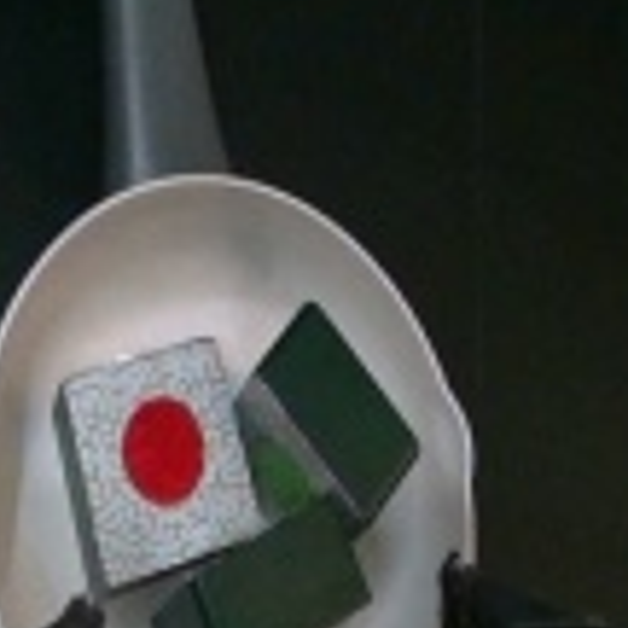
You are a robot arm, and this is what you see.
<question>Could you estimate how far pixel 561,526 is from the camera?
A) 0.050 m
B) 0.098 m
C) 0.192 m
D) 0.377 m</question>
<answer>D)</answer>
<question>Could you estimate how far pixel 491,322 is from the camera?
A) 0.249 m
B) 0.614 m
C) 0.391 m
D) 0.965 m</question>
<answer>C)</answer>
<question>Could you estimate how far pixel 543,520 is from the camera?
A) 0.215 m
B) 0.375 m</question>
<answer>B)</answer>
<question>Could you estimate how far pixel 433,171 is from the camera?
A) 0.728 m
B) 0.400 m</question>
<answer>B)</answer>
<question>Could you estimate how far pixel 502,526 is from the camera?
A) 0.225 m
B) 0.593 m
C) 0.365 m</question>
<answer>C)</answer>
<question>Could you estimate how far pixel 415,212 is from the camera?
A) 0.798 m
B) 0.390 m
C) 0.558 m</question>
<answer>B)</answer>
